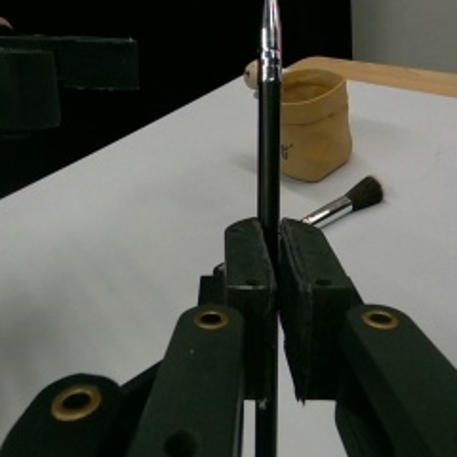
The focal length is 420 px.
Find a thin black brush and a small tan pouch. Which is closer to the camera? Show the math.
Thin black brush: at (269, 115), depth ≈ 8.7 cm
Small tan pouch: at (315, 130), depth ≈ 33.8 cm
Compare the depths: 8.7 < 33.8
Answer: thin black brush
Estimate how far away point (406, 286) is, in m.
0.26
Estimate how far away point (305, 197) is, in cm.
35.4
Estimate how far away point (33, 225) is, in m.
0.43
